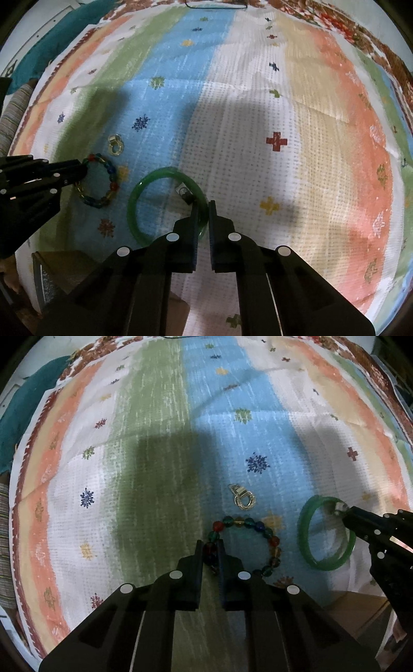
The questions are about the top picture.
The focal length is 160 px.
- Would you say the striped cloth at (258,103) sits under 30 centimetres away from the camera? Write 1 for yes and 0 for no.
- 1
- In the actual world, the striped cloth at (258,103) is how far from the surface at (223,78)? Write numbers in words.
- Five centimetres.
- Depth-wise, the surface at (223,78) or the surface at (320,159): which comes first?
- The surface at (320,159).
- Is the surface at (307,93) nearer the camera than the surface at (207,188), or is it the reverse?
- The surface at (207,188).
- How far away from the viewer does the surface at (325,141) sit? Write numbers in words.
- Thirteen centimetres.
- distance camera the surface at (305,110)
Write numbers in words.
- Fourteen centimetres.
